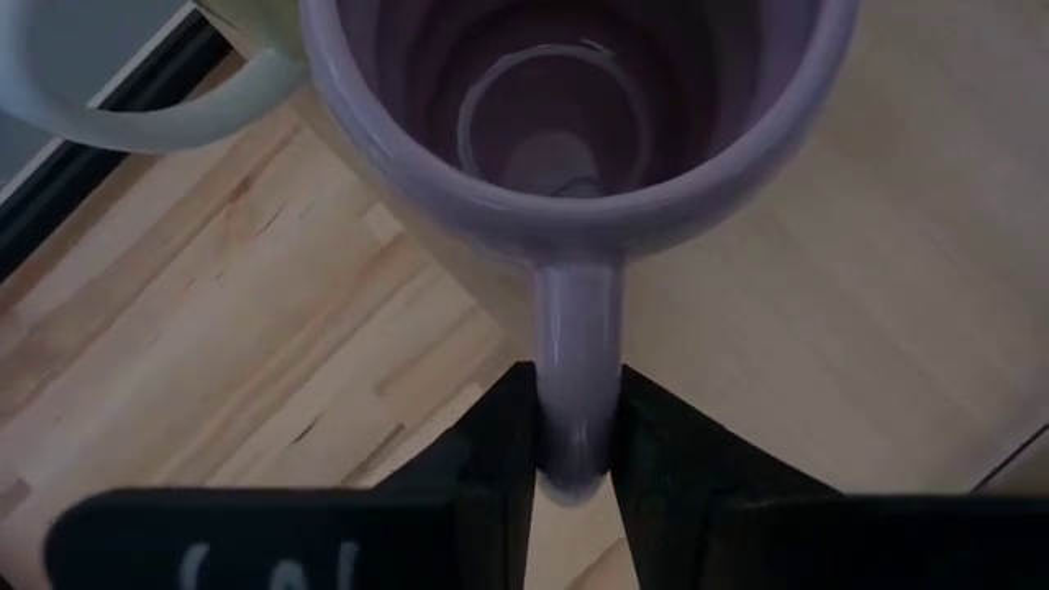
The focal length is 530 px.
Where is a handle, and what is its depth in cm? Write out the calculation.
Location: (577, 284)
Edges: (538, 381), (618, 381)
Apparent size = 618 - 538 = 80 px
Actual size ≈ 1.3 cm
Distance = focal length * actual size / apparent size = 530 * 1.3 / 80 = 8.6 cm
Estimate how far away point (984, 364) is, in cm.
17.6
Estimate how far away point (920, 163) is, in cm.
17.5
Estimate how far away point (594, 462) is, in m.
0.093
